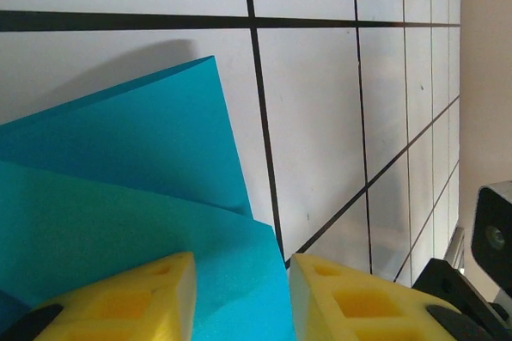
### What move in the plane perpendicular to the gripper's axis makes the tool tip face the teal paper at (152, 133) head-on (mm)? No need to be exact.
Left 22 millimetres, up 38 millimetres

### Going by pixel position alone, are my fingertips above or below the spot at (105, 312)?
Above

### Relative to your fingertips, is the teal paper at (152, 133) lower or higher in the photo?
Higher

